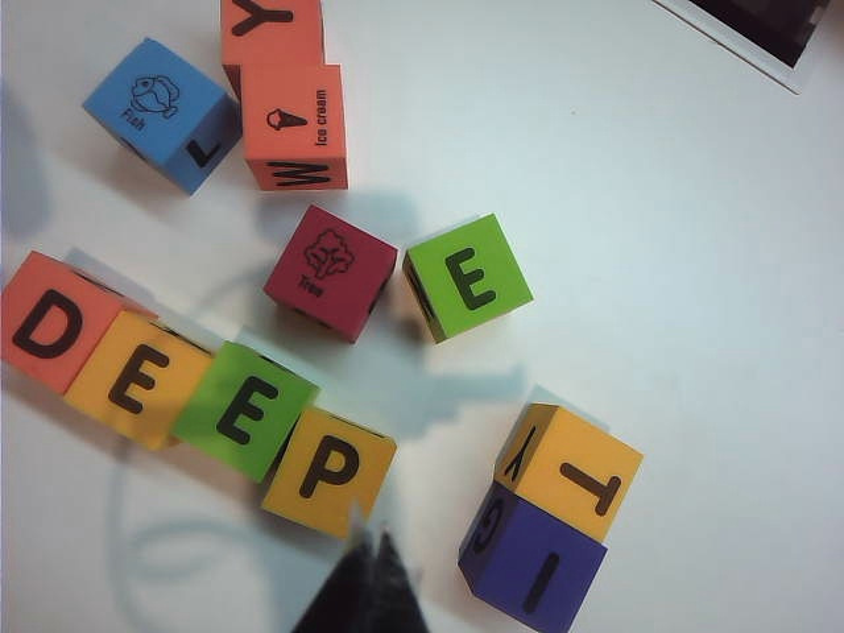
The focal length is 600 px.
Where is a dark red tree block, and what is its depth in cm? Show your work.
Location: (331, 271)
Opposite edges: (285, 249), (377, 297)
Apparent span = sqrt((377 - 285)**2 + (297 - 249)**2) = 104 px
Physical span ~ 5.2 cm
Distance from the camera = focal length * physical span / apparent span = 600 * 5.2 / 104 = 30.0 cm
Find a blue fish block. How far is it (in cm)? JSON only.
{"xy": [162, 108], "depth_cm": 30.1}
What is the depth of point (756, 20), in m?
0.403
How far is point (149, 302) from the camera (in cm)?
33.9
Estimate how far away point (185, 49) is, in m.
0.358
